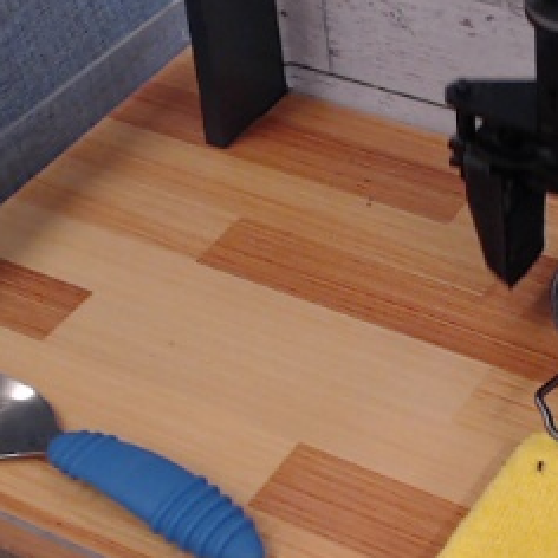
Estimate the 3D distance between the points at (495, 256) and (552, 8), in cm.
10.1
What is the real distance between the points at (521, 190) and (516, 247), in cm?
2.1
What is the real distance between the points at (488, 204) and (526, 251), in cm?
3.4
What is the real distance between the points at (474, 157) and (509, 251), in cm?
3.8
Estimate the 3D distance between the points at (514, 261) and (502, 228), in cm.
2.0
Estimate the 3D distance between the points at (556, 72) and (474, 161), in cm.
4.9
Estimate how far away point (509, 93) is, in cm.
45.9
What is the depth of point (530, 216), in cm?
49.1
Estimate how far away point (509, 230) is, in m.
0.48
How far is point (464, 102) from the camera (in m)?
0.46
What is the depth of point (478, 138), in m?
0.46
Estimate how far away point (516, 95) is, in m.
0.46
